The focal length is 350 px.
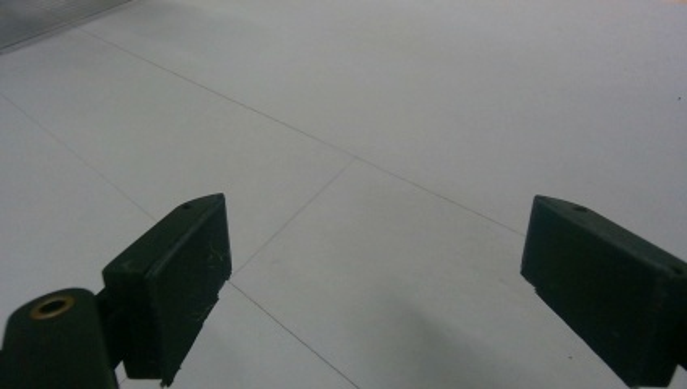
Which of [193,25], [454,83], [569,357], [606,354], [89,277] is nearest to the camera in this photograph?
[606,354]

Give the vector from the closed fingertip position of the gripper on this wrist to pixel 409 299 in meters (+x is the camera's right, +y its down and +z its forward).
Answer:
(0.018, 0.036, 0.030)

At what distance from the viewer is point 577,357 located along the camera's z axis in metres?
0.124

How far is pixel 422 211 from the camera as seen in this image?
0.563ft

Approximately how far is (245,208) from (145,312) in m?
0.121

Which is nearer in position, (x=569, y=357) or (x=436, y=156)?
(x=569, y=357)

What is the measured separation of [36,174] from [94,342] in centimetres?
21.6

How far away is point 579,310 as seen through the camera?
0.255ft

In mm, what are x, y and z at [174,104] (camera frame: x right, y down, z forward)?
(-119, -63, 247)

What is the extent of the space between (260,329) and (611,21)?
35.5 cm

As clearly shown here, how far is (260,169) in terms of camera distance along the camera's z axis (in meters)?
0.199

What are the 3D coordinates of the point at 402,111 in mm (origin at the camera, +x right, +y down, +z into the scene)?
(38, -53, 226)

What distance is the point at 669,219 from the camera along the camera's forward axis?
15.9 centimetres

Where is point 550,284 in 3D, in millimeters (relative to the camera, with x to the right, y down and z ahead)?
(51, 22, 86)

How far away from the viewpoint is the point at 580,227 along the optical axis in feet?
0.248

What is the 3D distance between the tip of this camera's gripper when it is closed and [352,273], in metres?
0.049

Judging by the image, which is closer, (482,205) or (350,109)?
(482,205)

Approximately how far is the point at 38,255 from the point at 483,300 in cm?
20.6

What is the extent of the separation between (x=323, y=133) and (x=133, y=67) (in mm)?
186

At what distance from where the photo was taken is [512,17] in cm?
30.5

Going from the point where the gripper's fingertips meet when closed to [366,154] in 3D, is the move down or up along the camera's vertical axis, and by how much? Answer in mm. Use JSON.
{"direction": "up", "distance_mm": 29}

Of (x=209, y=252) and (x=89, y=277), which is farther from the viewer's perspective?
(x=89, y=277)

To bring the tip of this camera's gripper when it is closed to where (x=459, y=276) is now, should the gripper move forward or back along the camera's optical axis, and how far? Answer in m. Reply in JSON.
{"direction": "forward", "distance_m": 0.036}

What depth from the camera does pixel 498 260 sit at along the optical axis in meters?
0.152

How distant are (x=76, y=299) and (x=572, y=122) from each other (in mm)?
242

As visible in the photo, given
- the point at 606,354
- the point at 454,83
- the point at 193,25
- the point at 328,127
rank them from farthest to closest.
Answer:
the point at 193,25
the point at 454,83
the point at 328,127
the point at 606,354

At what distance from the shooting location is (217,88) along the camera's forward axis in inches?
10.15
